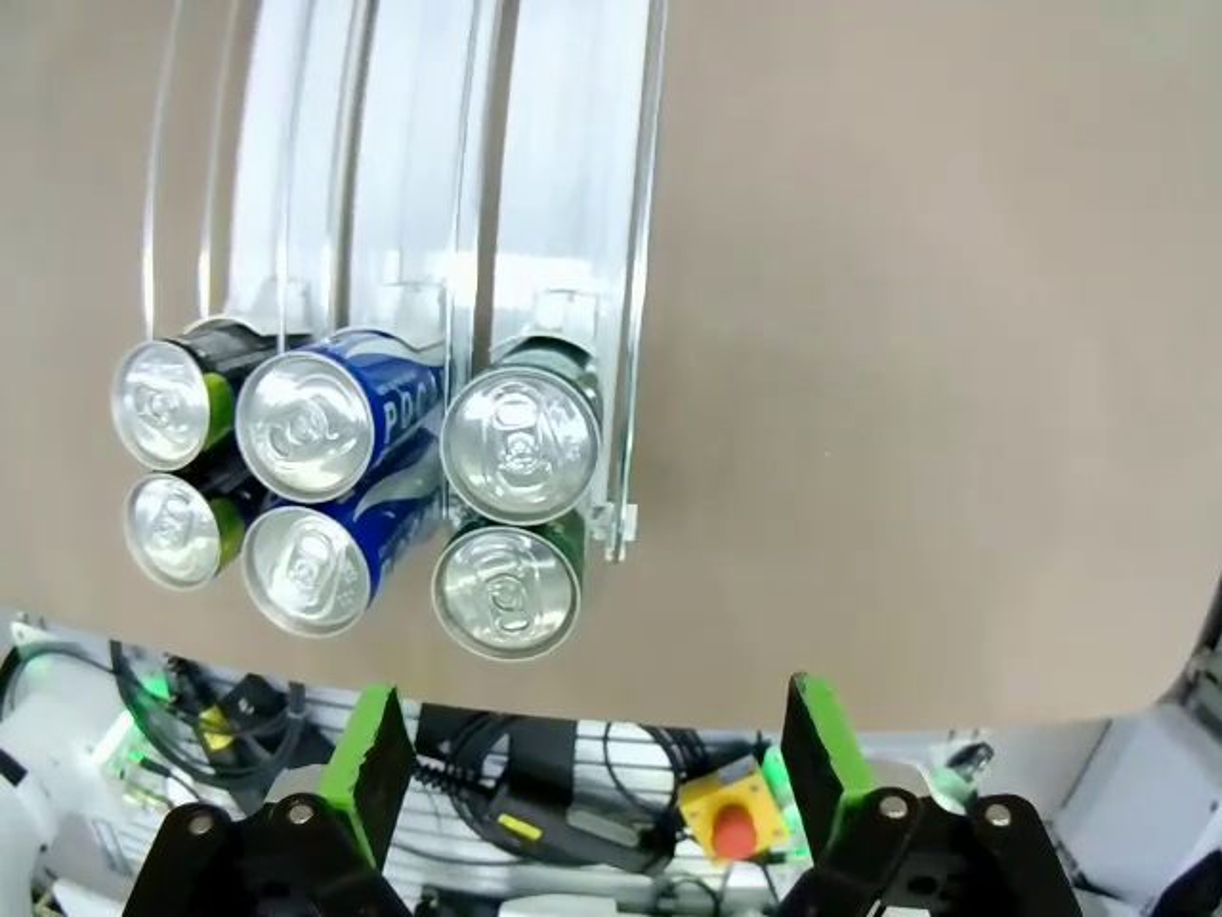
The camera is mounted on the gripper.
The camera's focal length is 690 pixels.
Question: Given the rack and the green can located at (506, 581), return the one closer to the camera.
Answer: green can

Question: will need to grip the green can located at (506, 581), how wide is it
Give it in millimetres. Just the number.
Answer: 50

